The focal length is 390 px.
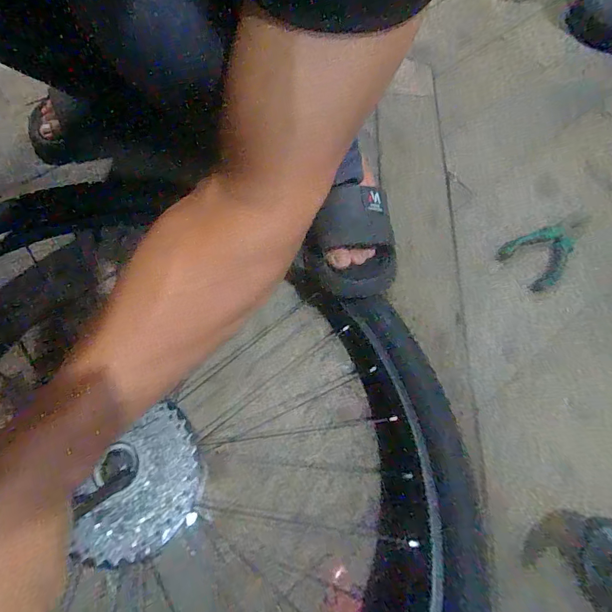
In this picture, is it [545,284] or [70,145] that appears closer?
[70,145]

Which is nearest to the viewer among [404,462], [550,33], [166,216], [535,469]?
[166,216]

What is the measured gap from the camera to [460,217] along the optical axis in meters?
0.581

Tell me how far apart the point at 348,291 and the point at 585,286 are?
33.2 cm

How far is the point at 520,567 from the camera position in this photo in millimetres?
470

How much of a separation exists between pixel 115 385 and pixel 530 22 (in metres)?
0.905

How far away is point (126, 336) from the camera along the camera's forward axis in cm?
20.8

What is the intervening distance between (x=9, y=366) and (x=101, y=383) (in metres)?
0.331

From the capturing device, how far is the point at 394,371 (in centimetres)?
47.3

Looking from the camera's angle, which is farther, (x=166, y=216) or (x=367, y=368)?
(x=367, y=368)

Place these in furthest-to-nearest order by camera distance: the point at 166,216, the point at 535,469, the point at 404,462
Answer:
the point at 535,469 → the point at 404,462 → the point at 166,216

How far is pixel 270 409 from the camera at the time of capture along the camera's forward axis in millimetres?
482

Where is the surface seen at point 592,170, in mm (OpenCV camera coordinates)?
(432, -215, 639)

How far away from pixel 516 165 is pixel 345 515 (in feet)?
1.807

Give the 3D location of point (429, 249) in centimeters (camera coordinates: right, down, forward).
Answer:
(16.4, -8.3, 55.9)

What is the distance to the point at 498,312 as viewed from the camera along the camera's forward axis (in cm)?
55.2

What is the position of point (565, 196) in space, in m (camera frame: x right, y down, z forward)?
(0.369, -0.166, 0.605)

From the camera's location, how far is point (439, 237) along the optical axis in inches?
22.33

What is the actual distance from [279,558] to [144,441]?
0.704 ft

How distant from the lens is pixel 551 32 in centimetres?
67.6

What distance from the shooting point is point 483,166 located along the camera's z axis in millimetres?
617

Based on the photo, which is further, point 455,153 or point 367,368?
point 455,153

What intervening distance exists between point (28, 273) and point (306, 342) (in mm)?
352
